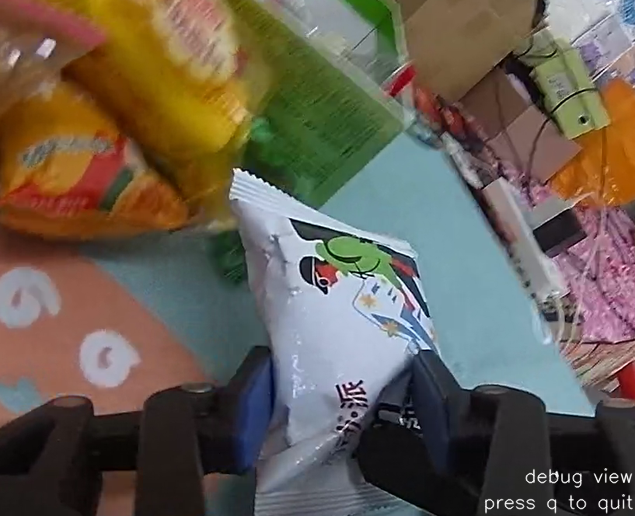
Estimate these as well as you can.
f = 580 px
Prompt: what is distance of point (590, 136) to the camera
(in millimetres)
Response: About 1107 millimetres from the camera.

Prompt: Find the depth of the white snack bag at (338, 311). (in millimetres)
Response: I'd say 146 millimetres.

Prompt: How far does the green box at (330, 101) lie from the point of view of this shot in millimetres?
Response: 227 millimetres or so.

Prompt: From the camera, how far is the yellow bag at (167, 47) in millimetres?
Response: The depth is 145 millimetres.

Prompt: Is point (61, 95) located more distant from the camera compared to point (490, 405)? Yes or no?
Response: Yes.

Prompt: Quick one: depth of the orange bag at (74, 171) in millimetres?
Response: 142 millimetres, roughly.

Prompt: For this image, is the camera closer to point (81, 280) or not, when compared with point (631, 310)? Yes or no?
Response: Yes.

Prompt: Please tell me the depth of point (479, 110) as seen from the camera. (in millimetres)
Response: Maybe 965 millimetres.

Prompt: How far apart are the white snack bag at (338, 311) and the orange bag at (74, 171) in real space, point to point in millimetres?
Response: I get 78 millimetres.

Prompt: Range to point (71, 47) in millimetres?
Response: Point (71, 47) sits about 120 millimetres away.

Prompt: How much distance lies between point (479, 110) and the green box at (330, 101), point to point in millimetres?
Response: Roughly 812 millimetres in a straight line.

